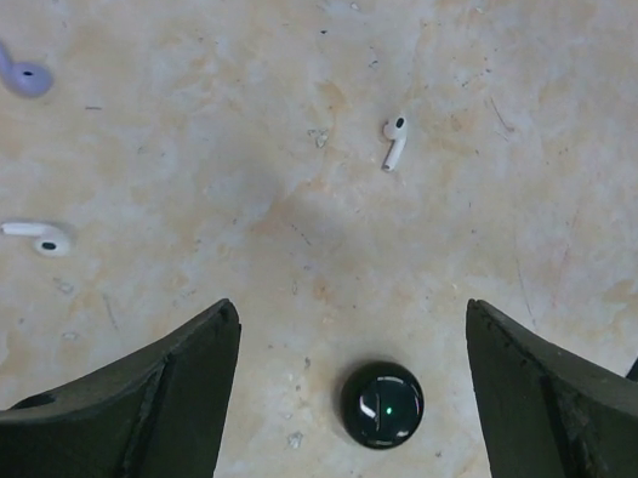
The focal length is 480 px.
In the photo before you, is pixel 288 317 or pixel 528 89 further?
pixel 528 89

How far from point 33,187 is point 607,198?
13.78 inches

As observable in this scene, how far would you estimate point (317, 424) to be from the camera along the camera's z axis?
0.267 metres

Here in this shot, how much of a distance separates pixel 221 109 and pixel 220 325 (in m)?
0.165

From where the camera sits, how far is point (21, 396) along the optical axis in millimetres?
237

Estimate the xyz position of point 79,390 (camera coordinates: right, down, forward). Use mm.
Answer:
(-42, 26, 84)

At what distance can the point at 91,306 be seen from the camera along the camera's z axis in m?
0.245

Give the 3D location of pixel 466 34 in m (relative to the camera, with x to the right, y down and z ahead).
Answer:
(0.094, -0.130, 0.298)

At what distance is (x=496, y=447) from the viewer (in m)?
0.114

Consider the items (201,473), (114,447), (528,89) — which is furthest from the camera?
(528,89)

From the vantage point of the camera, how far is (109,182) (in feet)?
0.820

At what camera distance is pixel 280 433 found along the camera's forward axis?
0.861ft

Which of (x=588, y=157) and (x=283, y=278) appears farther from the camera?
(x=588, y=157)

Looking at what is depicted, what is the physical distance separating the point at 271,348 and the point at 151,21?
7.35 inches

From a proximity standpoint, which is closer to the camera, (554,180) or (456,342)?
(456,342)

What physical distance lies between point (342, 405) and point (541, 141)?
213 millimetres

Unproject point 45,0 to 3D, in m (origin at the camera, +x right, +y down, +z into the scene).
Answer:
(-0.136, -0.119, 0.248)

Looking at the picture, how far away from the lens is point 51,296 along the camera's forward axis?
0.242m

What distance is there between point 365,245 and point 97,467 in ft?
0.717

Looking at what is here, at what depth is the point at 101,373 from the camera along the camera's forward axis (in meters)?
0.094

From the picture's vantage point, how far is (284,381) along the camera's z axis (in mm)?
264

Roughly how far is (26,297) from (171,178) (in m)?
0.091

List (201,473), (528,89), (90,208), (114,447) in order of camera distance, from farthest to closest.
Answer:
(528,89), (90,208), (201,473), (114,447)
